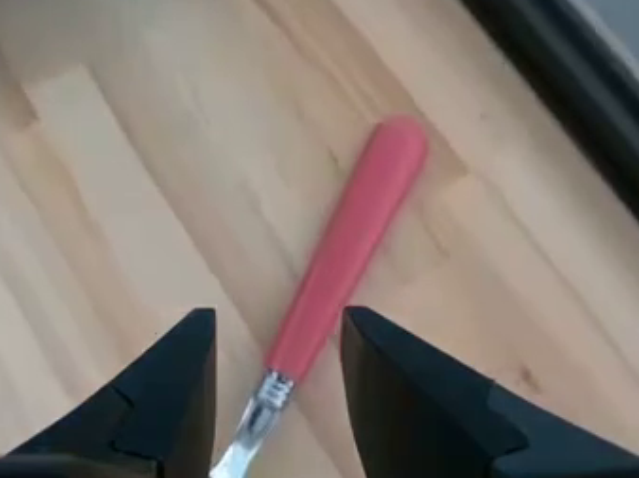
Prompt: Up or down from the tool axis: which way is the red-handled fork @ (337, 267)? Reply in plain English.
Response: Shift down.

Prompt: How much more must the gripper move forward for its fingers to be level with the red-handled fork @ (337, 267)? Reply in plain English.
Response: 7.6 centimetres.

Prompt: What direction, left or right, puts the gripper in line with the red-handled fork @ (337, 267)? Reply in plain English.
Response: My answer: right.

